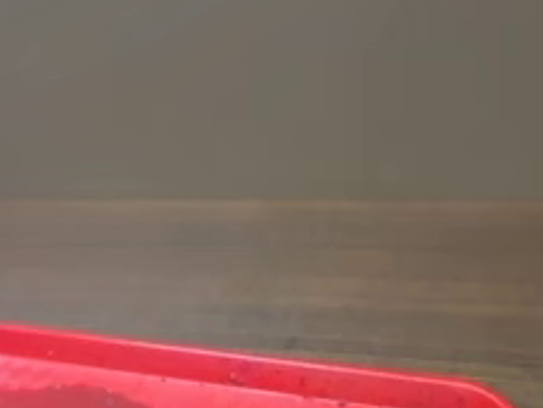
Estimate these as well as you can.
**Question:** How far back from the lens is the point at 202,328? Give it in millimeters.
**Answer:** Approx. 527 millimeters

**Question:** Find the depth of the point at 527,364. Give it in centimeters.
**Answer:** Approx. 40.6 centimeters

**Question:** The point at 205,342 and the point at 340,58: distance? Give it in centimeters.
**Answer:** Approx. 26.0 centimeters

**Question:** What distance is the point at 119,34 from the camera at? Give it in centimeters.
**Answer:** Approx. 71.8 centimeters

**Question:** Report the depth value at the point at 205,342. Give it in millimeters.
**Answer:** Approx. 510 millimeters

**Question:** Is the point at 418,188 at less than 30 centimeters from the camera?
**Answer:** No

